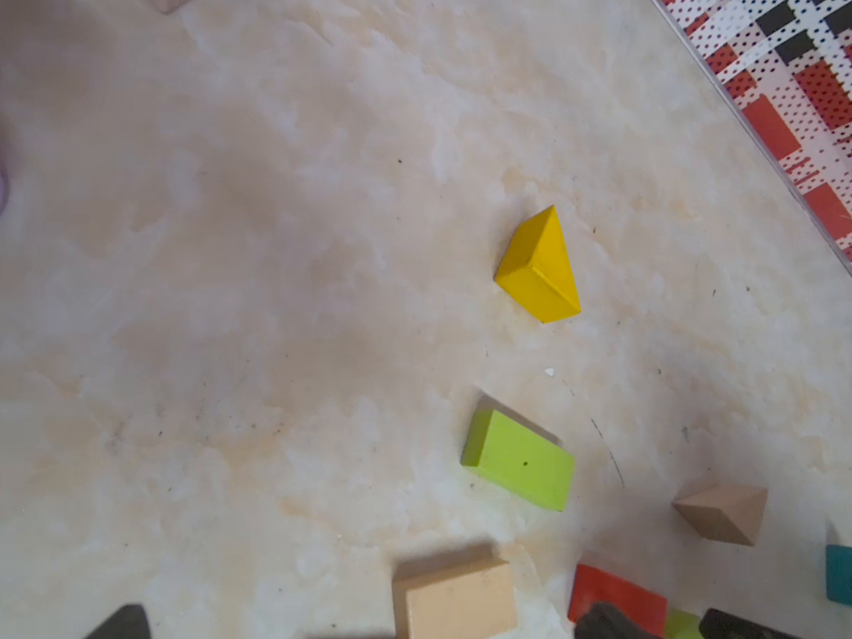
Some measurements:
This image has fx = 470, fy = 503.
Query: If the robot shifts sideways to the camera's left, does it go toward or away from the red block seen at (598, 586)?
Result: away from
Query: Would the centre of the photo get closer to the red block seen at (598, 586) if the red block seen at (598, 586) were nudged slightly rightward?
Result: no
